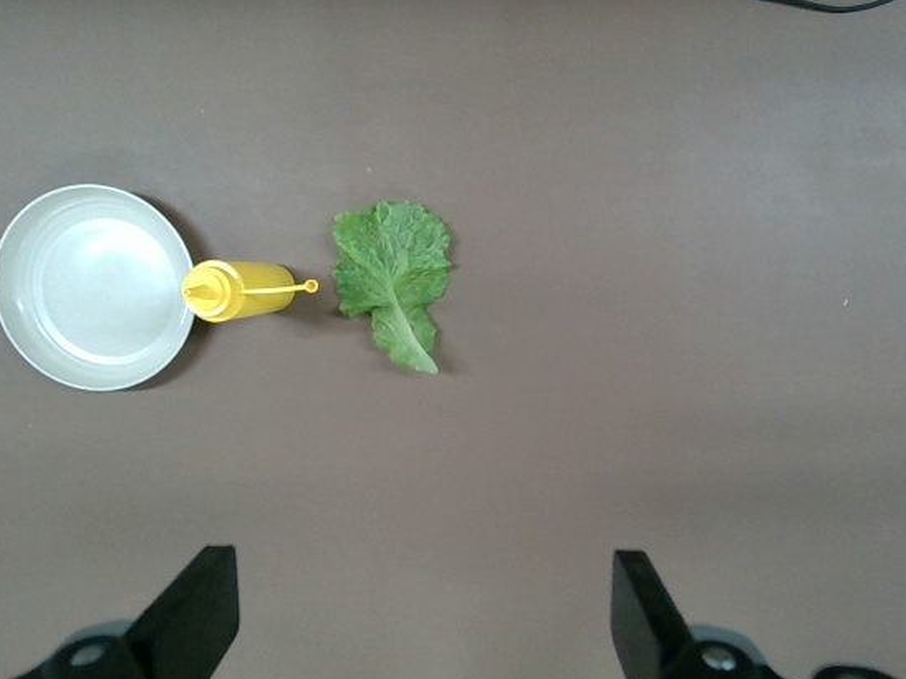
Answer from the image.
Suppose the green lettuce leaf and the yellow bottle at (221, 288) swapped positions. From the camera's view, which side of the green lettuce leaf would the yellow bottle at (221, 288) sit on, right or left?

Right

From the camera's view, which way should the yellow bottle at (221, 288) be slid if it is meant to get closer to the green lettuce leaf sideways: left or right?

Right

